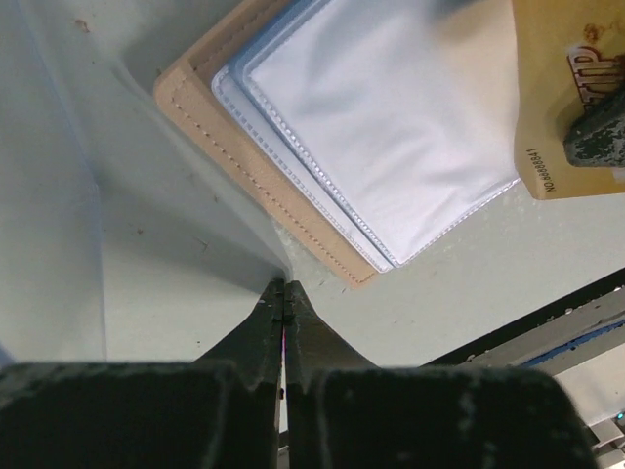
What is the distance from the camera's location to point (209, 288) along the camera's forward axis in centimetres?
13.7

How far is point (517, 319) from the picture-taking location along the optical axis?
0.253m

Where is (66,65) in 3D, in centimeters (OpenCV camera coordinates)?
(-4.7, -3.2, 7.7)

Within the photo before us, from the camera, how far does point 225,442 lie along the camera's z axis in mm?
37

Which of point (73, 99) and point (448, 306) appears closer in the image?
point (73, 99)

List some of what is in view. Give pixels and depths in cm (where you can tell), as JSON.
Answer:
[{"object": "card holder", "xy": [263, 168], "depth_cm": 10.6}, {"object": "clear film", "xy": [47, 225]}, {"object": "credit card", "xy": [541, 107], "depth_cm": 11.3}]

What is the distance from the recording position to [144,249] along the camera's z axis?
0.379ft

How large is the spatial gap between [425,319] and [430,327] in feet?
0.037

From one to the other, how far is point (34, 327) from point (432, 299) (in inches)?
6.23

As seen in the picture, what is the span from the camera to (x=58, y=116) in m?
0.083

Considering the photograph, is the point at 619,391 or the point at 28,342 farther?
the point at 619,391

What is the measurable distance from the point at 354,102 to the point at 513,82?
4.4 centimetres

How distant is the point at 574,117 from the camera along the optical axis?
11.2 cm

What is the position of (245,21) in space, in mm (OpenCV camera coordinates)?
(-13, -43, 83)

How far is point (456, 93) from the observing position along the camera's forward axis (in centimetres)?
10.5

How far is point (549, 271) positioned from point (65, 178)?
0.221 meters

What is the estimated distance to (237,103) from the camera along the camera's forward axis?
89 mm

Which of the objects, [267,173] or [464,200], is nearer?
[267,173]
